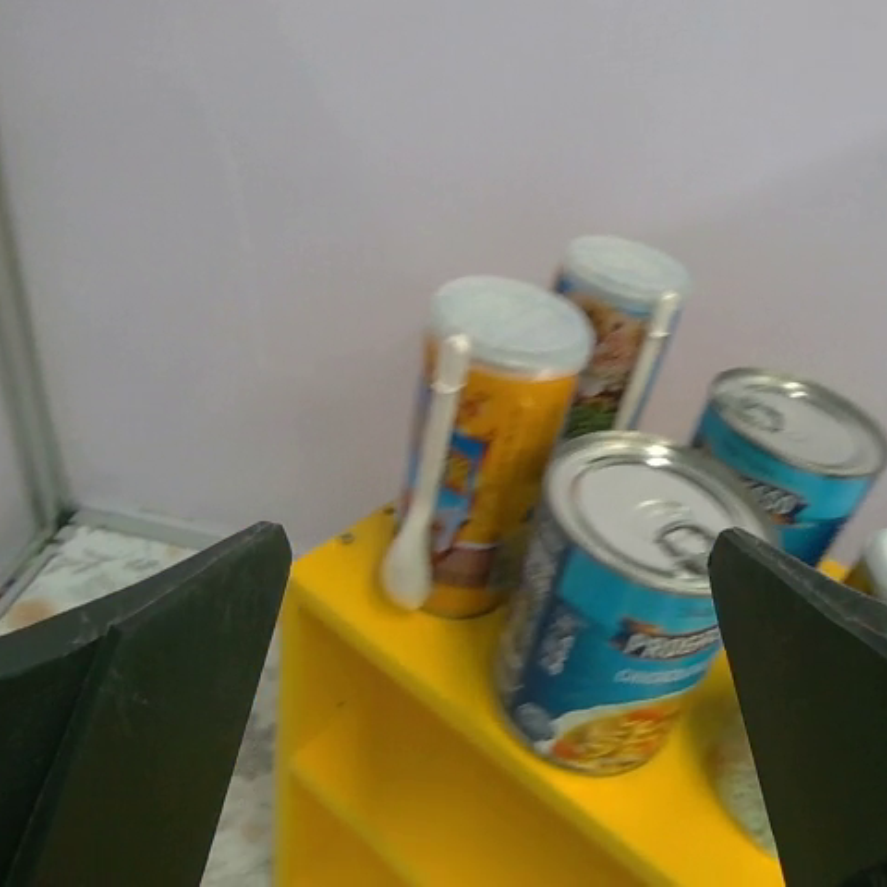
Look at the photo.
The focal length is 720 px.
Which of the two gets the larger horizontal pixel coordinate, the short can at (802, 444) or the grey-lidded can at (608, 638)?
the short can

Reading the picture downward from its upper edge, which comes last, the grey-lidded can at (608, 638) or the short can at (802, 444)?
the grey-lidded can

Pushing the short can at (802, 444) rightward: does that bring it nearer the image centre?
no

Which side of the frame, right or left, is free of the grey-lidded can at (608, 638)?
left

